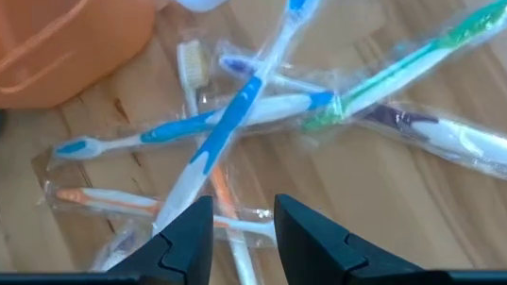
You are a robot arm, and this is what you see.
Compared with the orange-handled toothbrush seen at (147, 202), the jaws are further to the right in the image.
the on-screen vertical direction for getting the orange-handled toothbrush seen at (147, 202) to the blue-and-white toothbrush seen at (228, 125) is up
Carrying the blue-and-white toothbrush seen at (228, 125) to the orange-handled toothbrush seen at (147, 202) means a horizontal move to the left in the frame.
